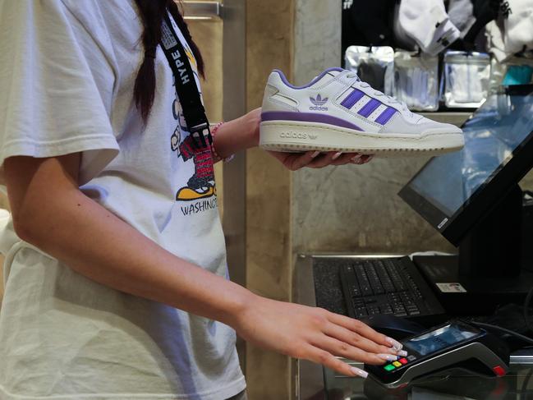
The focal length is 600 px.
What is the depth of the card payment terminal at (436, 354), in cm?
78.1
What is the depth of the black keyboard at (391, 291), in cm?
117.0
